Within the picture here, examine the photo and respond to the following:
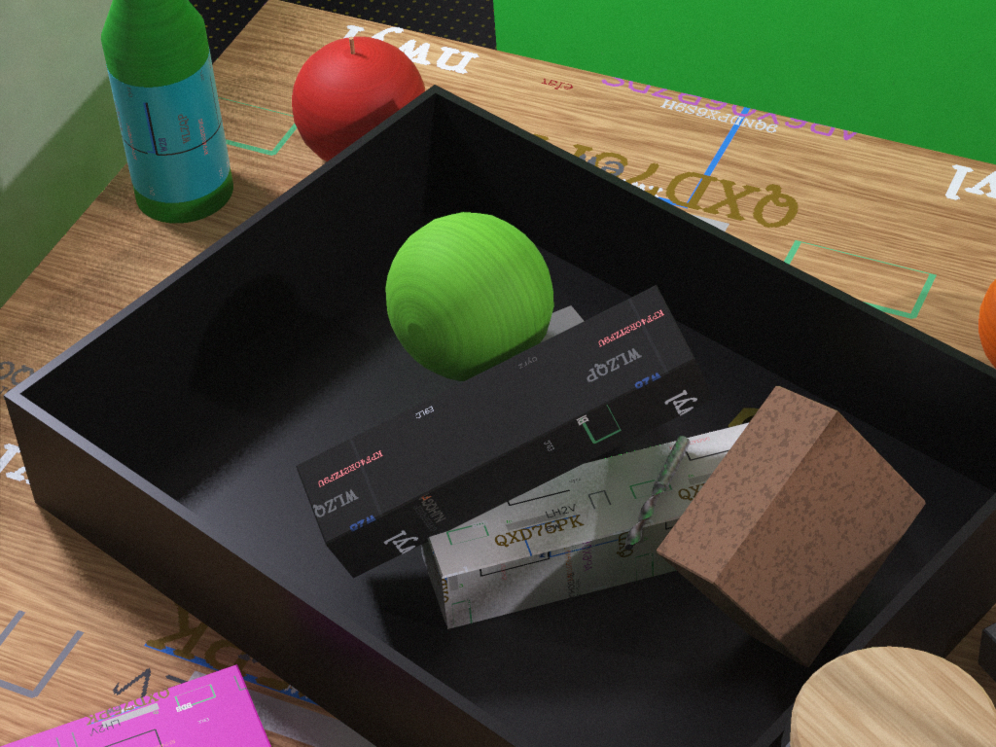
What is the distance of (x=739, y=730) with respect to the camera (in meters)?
1.024

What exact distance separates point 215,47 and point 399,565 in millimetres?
1547

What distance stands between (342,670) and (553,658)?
104mm

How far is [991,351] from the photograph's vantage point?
3.759 feet

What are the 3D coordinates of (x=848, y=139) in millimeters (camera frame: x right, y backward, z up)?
(198, -1315, 132)

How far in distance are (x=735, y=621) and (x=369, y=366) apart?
0.259 m

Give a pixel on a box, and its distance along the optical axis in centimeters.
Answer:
[792,524], 100.1 centimeters

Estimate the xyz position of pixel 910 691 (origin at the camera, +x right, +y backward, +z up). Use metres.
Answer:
(0.159, -0.896, -0.122)

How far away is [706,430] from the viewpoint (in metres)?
1.156

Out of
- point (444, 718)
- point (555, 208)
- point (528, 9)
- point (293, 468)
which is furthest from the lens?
point (528, 9)

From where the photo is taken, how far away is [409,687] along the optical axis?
973mm

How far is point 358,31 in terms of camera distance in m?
1.416

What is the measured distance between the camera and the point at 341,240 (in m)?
1.241

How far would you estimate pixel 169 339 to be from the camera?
116.7 cm

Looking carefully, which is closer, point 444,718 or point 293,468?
point 444,718

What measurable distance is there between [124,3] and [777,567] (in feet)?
1.536

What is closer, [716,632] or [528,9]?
[716,632]

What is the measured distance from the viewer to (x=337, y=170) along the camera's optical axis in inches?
47.67
